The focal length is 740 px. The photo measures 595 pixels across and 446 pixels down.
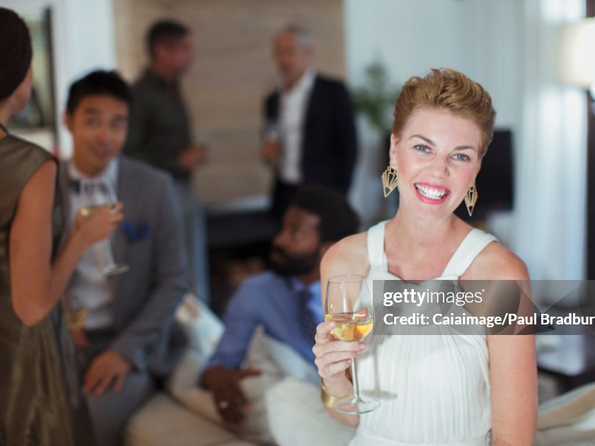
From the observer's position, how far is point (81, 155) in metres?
2.14

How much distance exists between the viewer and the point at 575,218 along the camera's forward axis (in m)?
4.56

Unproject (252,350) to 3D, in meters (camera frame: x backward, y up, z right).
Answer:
(-2.15, -0.37, -0.13)

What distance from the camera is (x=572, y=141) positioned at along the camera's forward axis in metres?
4.52

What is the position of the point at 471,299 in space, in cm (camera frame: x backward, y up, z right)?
(-127, -13, 30)

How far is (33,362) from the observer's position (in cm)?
150

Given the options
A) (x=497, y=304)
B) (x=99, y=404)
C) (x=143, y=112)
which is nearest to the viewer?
(x=497, y=304)

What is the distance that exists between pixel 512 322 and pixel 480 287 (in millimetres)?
79

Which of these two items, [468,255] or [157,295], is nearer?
[468,255]

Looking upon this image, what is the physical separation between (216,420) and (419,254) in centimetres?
100

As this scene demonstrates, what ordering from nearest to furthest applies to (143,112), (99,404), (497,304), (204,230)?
(497,304), (99,404), (143,112), (204,230)

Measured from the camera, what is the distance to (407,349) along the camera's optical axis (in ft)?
4.35

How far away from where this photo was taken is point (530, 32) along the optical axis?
4677mm

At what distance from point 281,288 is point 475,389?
1.04 m

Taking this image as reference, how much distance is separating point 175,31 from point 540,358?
227 cm

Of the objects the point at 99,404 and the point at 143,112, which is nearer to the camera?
the point at 99,404

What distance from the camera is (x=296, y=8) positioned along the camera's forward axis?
4.63m

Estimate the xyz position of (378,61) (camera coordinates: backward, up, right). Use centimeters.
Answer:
(-503, 110, 55)

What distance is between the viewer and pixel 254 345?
7.10 ft

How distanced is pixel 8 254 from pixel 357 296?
0.69 m

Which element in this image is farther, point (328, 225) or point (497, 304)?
point (328, 225)

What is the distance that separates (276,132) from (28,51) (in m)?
1.83

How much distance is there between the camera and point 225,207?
4601 millimetres
